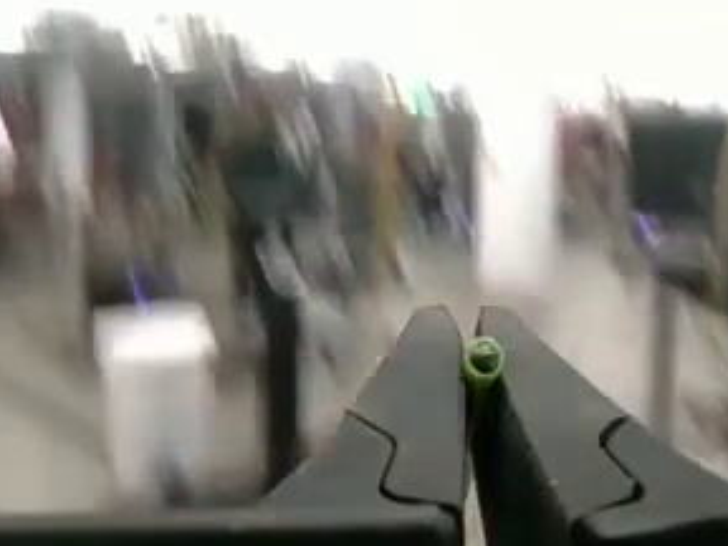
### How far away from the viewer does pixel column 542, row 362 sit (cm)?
8.6 cm.

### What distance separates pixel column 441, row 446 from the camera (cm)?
6.9 cm.

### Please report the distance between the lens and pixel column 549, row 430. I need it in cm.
7.2 cm.

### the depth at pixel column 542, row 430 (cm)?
7.3 cm.

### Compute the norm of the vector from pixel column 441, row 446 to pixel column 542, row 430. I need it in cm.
1.0 cm.

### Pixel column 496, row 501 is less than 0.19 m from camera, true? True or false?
True.

